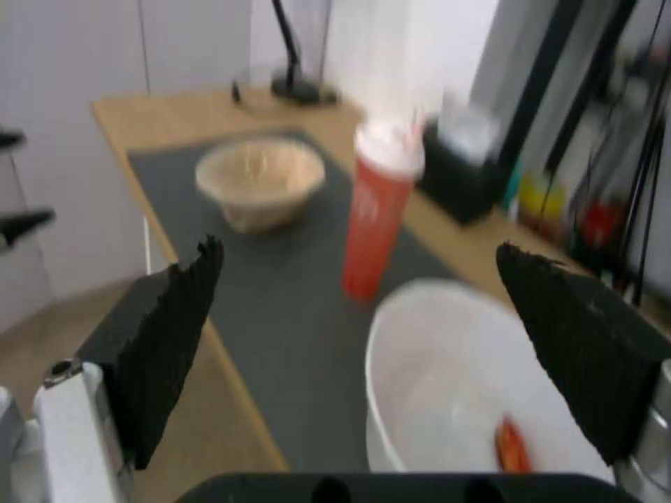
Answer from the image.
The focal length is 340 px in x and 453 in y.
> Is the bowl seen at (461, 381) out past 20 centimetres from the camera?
Yes
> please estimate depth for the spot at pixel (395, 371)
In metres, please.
The camera is 0.426 metres from the spot at pixel (395, 371).
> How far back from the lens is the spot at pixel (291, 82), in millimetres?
About 993 millimetres.
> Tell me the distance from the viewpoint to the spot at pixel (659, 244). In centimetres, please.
Its depth is about 217.4 centimetres.
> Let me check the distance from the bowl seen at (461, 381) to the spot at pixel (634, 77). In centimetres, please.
approx 203.4 centimetres
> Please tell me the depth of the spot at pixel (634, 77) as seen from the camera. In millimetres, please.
About 1720 millimetres from the camera.
